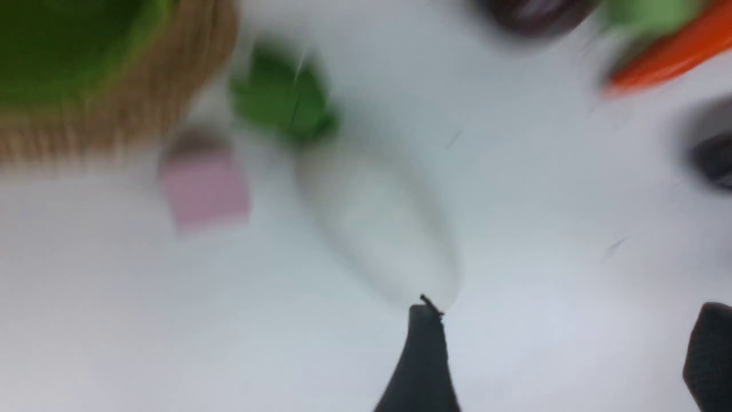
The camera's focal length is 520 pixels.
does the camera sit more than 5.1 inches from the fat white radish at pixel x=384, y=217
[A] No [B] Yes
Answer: B
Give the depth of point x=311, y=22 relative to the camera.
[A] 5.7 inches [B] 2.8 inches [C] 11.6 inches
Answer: C
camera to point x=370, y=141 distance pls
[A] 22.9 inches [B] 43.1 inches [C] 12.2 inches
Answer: C
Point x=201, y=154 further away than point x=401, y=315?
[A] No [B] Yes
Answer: A
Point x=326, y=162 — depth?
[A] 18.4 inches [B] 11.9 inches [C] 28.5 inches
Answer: B
